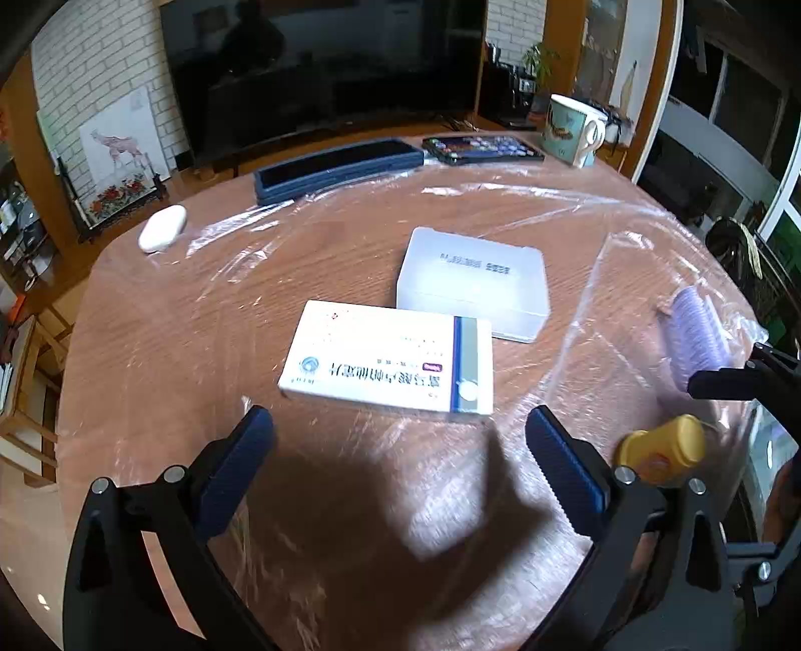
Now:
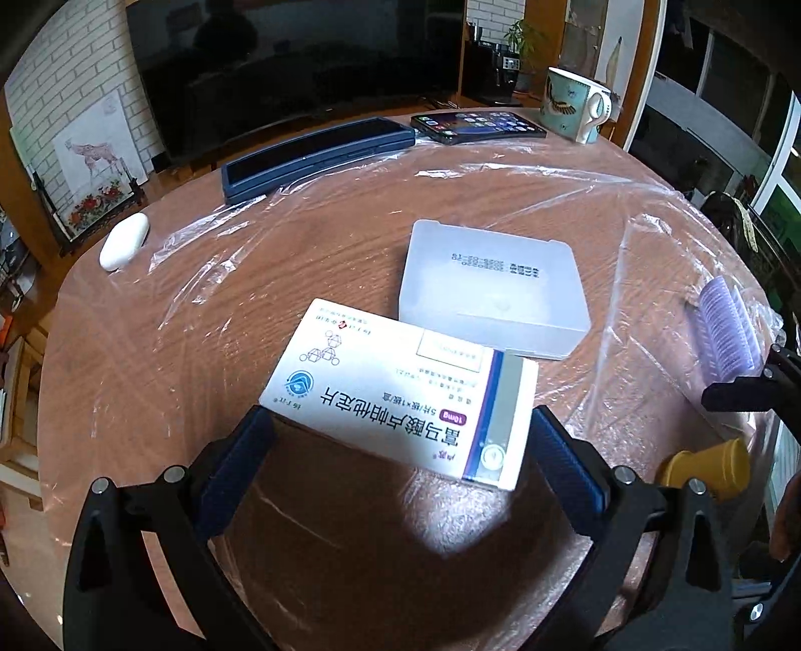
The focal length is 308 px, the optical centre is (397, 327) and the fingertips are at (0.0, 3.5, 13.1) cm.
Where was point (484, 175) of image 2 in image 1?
[481, 194]
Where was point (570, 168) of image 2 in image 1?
[562, 189]
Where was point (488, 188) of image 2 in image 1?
[484, 204]
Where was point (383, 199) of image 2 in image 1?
[393, 210]
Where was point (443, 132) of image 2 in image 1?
[449, 155]
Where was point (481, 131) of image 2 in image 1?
[483, 154]
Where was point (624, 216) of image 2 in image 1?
[606, 232]
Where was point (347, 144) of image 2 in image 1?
[365, 161]
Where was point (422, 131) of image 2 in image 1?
[431, 153]
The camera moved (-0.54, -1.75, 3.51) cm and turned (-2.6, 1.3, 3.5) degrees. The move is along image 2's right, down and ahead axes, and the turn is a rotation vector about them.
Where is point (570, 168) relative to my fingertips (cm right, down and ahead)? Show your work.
In image 1: (562, 189)
Lens distortion: too large to triangulate
Depth: about 22.7 cm
Right of the camera: about 16.3 cm
Down from the camera: about -14.9 cm
Offset = (right, down, depth) - fingertips = (16.3, -14.9, 22.7) - (0.0, 3.5, 13.1) = (16.3, -18.4, 9.6) cm
If I closed now, would that point be between the fingertips? no
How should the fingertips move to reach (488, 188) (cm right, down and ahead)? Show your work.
In image 1: (484, 204)
Lens distortion: too large to triangulate
Depth: about 19.6 cm
Right of the camera: about 6.5 cm
Down from the camera: about -9.9 cm
Offset = (right, down, depth) - fingertips = (6.5, -9.9, 19.6) - (0.0, 3.5, 13.1) = (6.5, -13.4, 6.5) cm
If I closed now, would that point be between the fingertips? no
